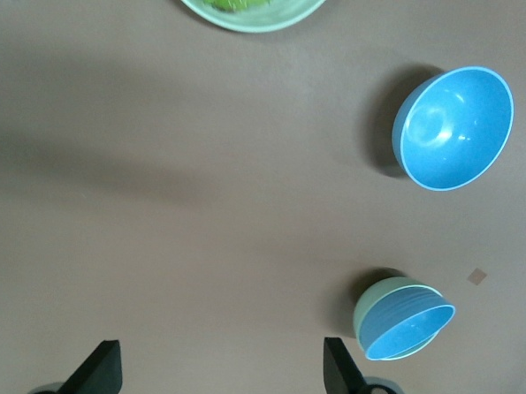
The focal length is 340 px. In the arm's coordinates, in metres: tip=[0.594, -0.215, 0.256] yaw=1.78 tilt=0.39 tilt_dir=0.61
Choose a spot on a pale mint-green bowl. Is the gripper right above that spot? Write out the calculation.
Pale mint-green bowl: at (281, 13)
Spot straight below the gripper: (199, 174)
Gap right in the picture: about 0.091 m
Gap up in the picture: about 0.161 m
Picture right, in the arm's axes = (cos(yaw), sin(yaw)) = (cos(1.78), sin(1.78)) = (-0.208, 0.978)
Picture up, in the arm's axes = (-sin(yaw), cos(yaw)) = (-0.978, -0.208)
Move = gap right * picture right + gap up * picture up = 0.091 * (-0.208, 0.978) + 0.161 * (-0.978, -0.208) = (-0.176, 0.056) m
Target = tip + move = (0.594, -0.215) + (-0.176, 0.056) = (0.418, -0.159) m
Length of the move = sqrt((-0.176)^2 + 0.056^2) = 0.185 m
Lined up (within 0.02 m)? 0.185 >= 0.02, so no
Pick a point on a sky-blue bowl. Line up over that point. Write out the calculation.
Sky-blue bowl: at (453, 121)
Spot straight below the gripper: (199, 174)
Gap right in the picture: about 0.306 m
Gap up in the picture: about 0.049 m
Picture right, in the arm's axes = (cos(yaw), sin(yaw)) = (cos(1.78), sin(1.78)) = (-0.208, 0.978)
Picture up, in the arm's axes = (-sin(yaw), cos(yaw)) = (-0.978, -0.208)
Move = gap right * picture right + gap up * picture up = 0.306 * (-0.208, 0.978) + 0.049 * (-0.978, -0.208) = (-0.112, 0.289) m
Target = tip + move = (0.594, -0.215) + (-0.112, 0.289) = (0.482, 0.074) m
Length of the move = sqrt((-0.112)^2 + 0.289^2) = 0.310 m
Lined up already (within 0.02 m)? 0.310 >= 0.02, so no
